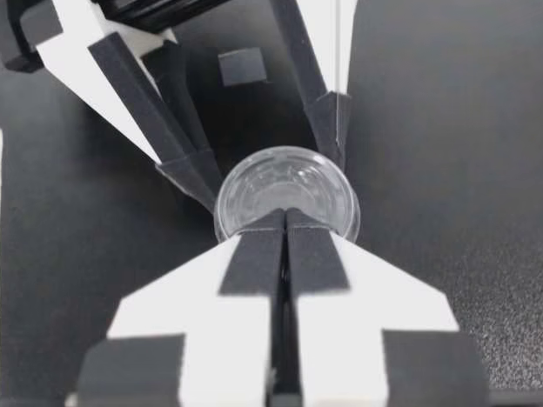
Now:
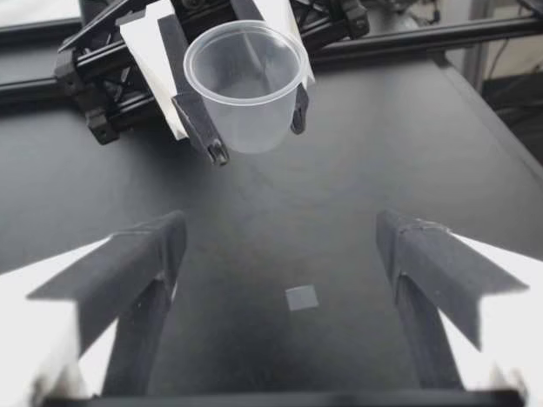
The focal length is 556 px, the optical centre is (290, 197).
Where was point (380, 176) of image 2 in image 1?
out of view
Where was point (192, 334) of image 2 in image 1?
[74, 117]
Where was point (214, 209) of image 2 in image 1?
out of view
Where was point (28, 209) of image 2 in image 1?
out of view
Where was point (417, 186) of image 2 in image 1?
out of view
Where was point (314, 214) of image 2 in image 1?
out of view
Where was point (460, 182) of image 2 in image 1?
out of view
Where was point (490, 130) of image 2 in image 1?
out of view
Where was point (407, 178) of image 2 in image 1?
out of view
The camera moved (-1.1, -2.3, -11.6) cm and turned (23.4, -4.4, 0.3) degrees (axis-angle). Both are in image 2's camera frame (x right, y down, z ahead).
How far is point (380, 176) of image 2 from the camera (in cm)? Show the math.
Match in image 1: out of view, so can't triangulate
Estimated depth ≈ 45.1 cm
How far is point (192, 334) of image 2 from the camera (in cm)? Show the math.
Match in image 1: (74, 117)
Lens distortion: small
Corrected for the turn = (74, 117) rotated by (-23.4, 4.4, -0.3) degrees = (118, 348)
Parallax in x = 118 − 192 = -74 px
Pixels from centre = 118 − 290 = -172 px
Depth = (focal length × move right − pixels from centre × move ahead) / parallax = (556 × (-1.1) − (-172) × (-11.6)) / (-74) = (-611.6 − 1995.2) / (-74) = -2606.8 / (-74) = 35.2 cm
